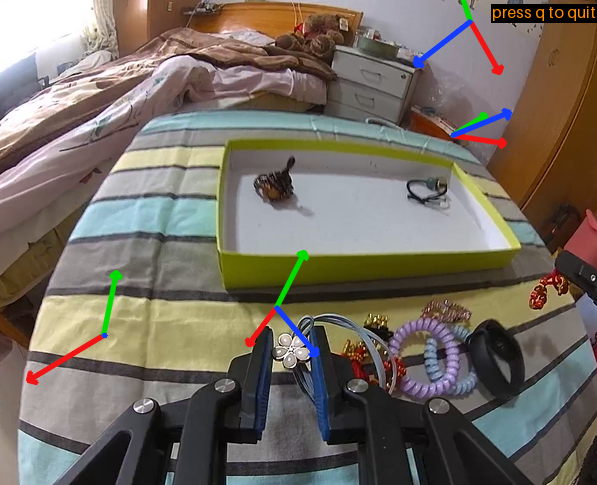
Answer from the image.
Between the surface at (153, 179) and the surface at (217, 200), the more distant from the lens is the surface at (153, 179).
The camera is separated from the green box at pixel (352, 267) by 0.168 meters.
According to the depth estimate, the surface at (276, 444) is 0.107 meters from the camera.
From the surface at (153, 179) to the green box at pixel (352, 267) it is 0.204 meters.
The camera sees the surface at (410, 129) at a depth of 1.307 meters.
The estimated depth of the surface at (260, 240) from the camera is 0.196 meters.
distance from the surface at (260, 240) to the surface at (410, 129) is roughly 1.437 meters
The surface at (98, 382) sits 0.103 meters from the camera.
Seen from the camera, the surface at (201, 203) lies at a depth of 0.217 meters.
